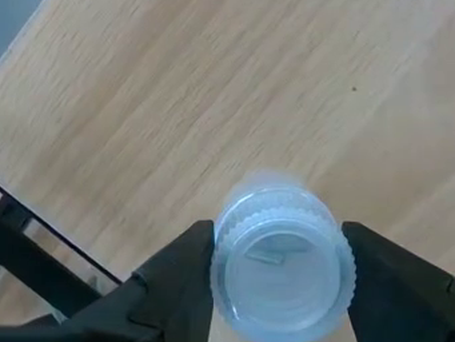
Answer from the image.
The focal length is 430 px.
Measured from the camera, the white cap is four inches away.
